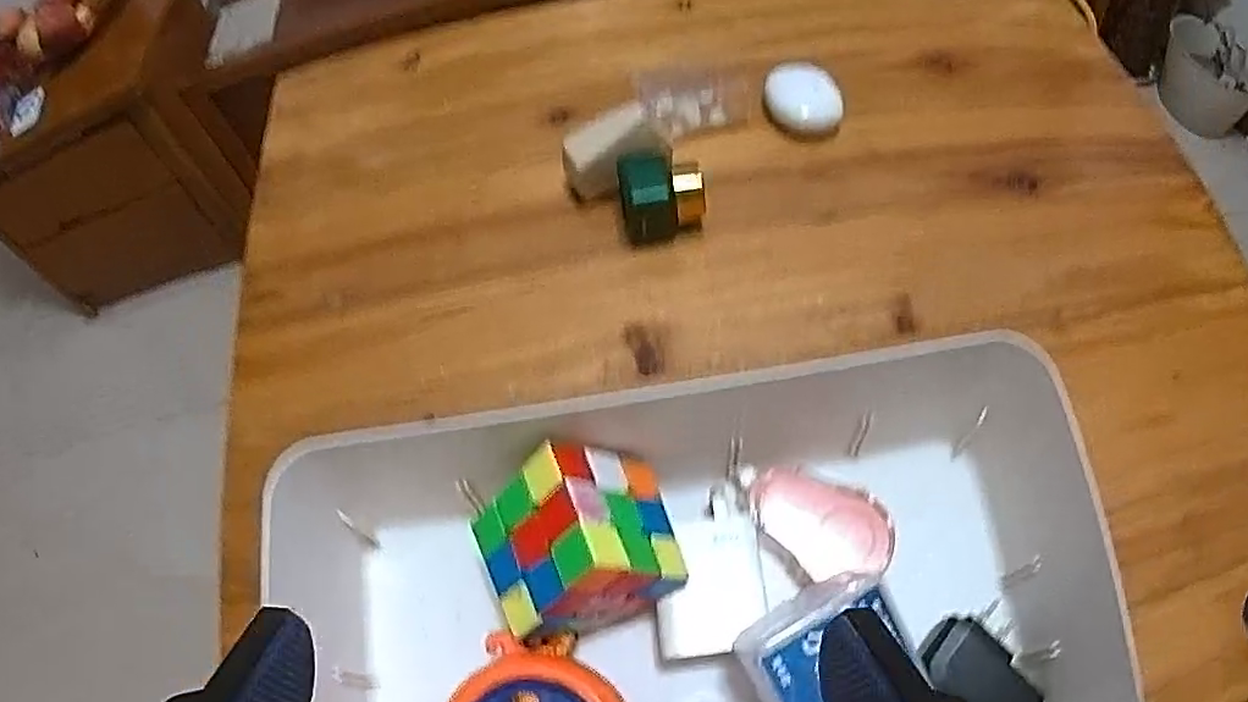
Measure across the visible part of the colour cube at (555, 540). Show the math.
Actual size ≈ 7.5 cm
Opposite edges: (484, 566), (664, 503)
Apparent size = √((664 - 484)² + (566 - 503)²) = 191 px
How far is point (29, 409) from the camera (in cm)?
129.2
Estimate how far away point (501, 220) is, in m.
0.418
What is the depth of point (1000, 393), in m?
0.274
